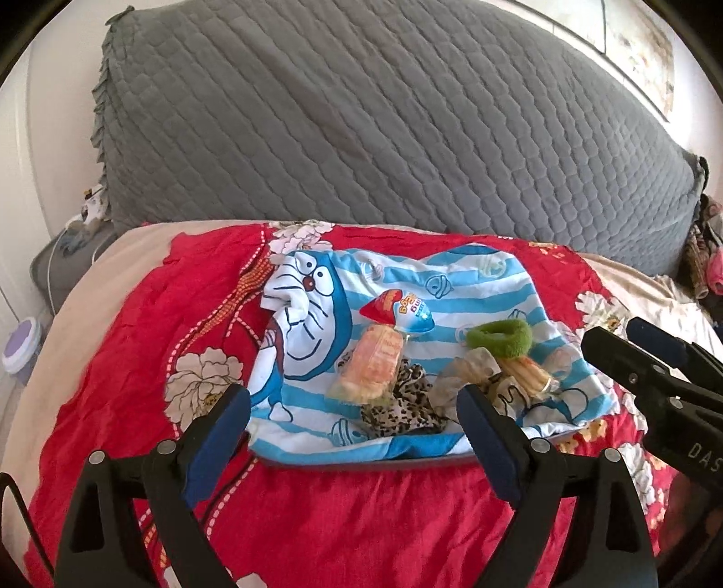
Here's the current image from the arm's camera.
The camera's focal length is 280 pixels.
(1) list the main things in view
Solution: striped cartoon cloth, wrapped snacks, red and blue packet, fuzzy green band, leopard print fabric, grey quilted headboard, gripper
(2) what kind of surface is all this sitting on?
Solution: a bed with a red floral cover
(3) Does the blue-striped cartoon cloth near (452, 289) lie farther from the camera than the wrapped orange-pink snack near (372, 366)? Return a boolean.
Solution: true
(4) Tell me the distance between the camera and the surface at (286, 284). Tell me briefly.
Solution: 29.0 cm.
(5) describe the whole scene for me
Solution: A black two-fingered gripper faces a bed with a red floral cover and a grey quilted headboard behind it. In the middle, a blue and white striped cartoon cloth holds wrapped snacks, a small red and blue packet, a fuzzy green band and some bunched fabric pieces.
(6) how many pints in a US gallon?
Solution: 8 pints
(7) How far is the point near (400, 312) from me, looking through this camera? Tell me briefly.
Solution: It's about 27.4 cm away.
